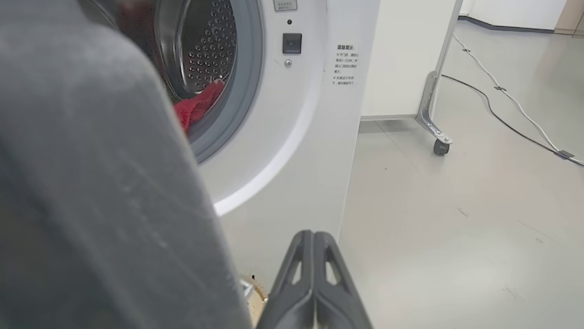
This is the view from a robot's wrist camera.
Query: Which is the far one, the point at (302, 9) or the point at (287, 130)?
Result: The point at (287, 130).
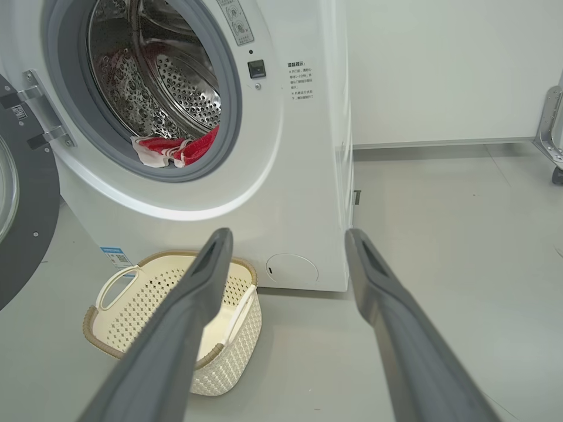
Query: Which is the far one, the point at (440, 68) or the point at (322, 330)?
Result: The point at (440, 68).
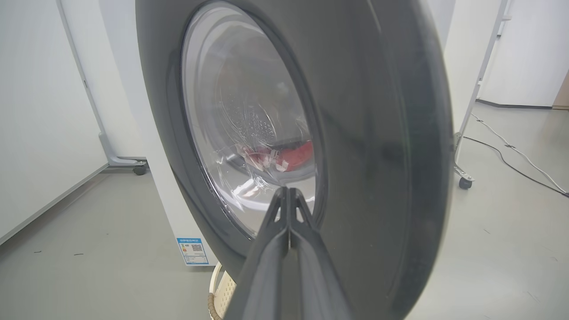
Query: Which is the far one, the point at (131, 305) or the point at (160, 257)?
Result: The point at (160, 257).
